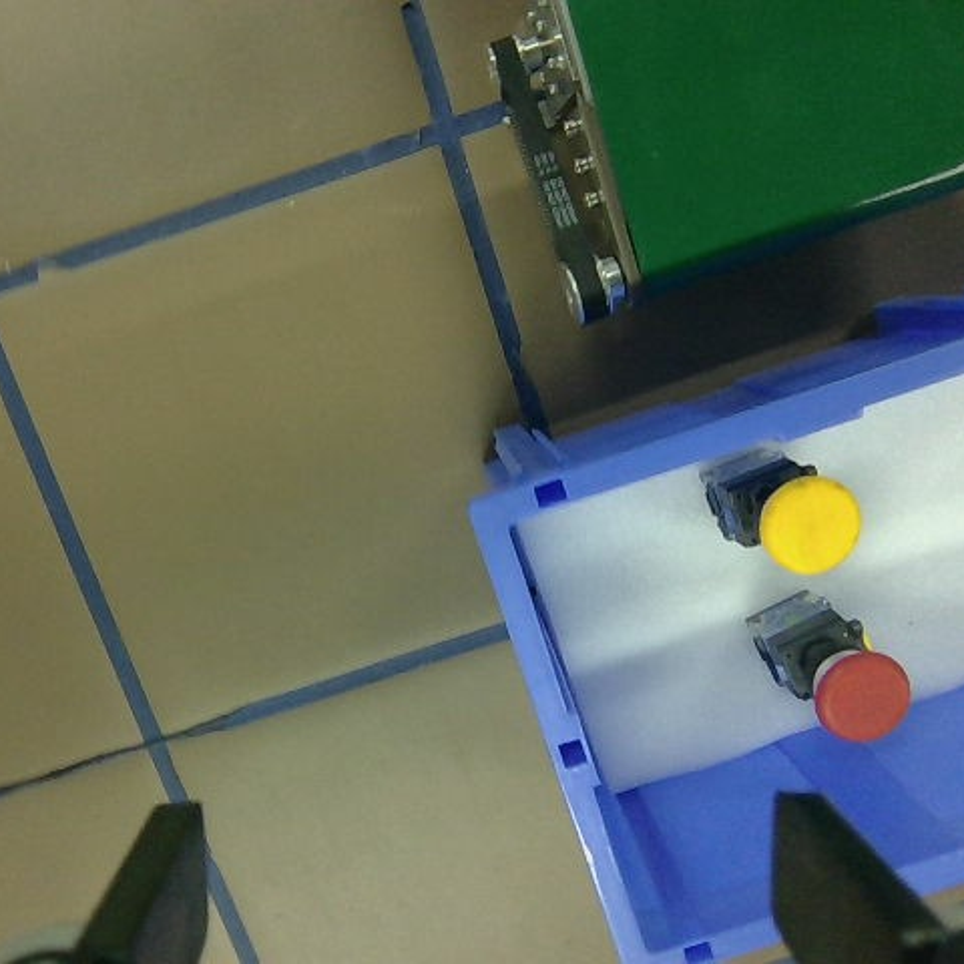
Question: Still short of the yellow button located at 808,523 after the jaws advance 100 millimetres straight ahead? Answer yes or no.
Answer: yes

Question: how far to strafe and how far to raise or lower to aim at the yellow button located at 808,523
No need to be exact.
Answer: right by 140 millimetres, up by 20 millimetres

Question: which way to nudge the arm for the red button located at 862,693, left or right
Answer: right

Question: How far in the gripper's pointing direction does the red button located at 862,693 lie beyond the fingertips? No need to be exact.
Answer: 217 millimetres

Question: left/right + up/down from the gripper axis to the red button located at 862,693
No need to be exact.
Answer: right by 171 millimetres, down by 53 millimetres

